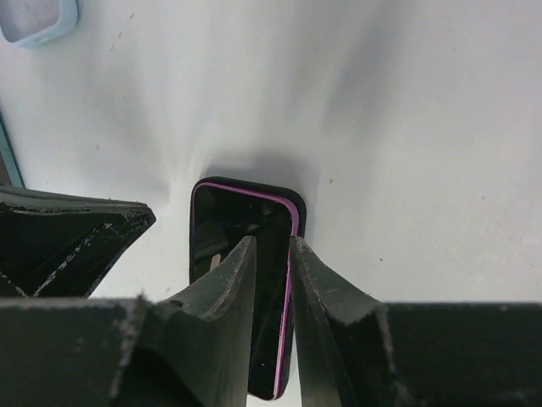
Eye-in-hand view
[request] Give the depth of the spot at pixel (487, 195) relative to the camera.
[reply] about 16.3 cm
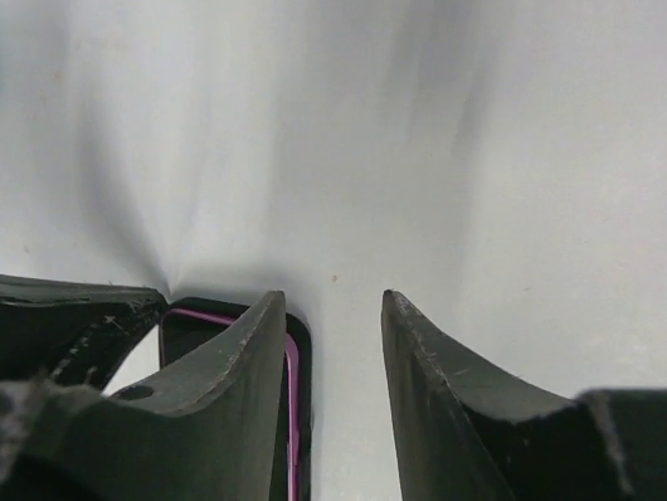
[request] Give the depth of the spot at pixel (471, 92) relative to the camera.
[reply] about 17.4 cm
